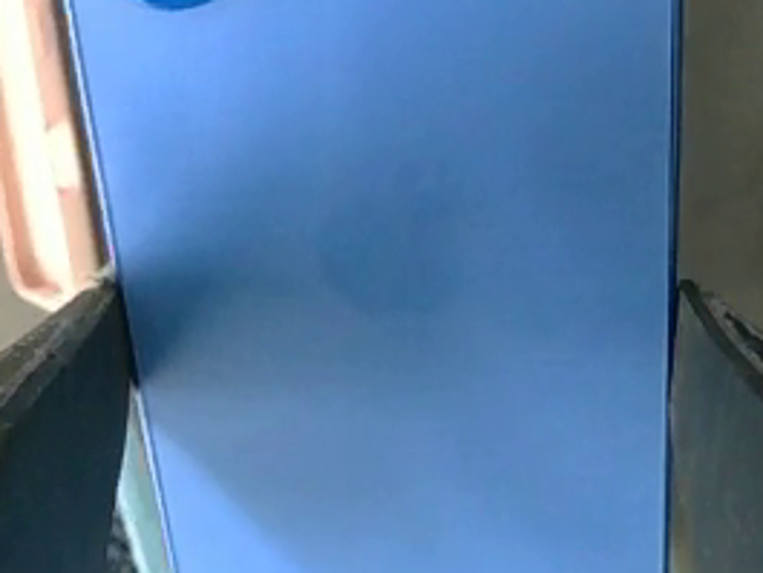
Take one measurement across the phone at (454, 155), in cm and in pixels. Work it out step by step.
Actual size: about 6.9 cm
Endpoints: (96, 181), (677, 140)
Size in the image = sqrt((677 - 96)^2 + (181 - 140)^2) = 582 px
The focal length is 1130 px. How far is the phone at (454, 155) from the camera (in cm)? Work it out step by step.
Depth = focal length * actual size / size in the image = 1130 * 6.9 / 582 = 13.4 cm
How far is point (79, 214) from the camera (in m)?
0.369
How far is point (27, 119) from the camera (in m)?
0.408
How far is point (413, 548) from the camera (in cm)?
15.3
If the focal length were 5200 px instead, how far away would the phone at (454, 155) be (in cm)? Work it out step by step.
Depth = focal length * actual size / size in the image = 5200 * 6.9 / 582 = 61.6 cm
